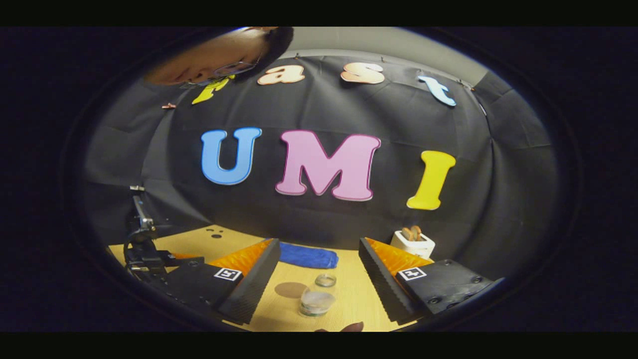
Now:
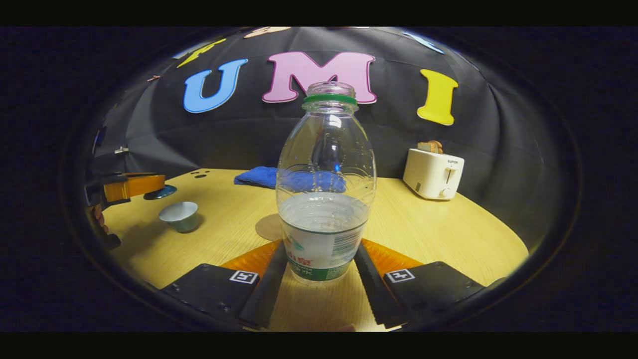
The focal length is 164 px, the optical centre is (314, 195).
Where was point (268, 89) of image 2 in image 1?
[281, 178]
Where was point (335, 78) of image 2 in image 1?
[340, 173]
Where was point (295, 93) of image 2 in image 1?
[303, 188]
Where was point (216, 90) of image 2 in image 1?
[233, 164]
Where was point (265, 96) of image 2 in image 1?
[278, 186]
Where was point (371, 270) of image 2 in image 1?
on the gripper
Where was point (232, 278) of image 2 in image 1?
on the gripper
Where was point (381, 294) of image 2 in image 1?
on the gripper
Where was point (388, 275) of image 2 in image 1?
on the gripper
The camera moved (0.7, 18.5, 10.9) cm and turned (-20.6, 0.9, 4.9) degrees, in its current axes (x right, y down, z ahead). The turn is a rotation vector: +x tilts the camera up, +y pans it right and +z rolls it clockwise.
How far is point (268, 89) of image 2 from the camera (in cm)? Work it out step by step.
In image 1: (281, 178)
Lens distortion: too large to triangulate
Depth: about 53.4 cm
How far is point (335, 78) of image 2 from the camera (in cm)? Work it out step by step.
In image 1: (340, 173)
Lens distortion: too large to triangulate
Depth: about 49.0 cm
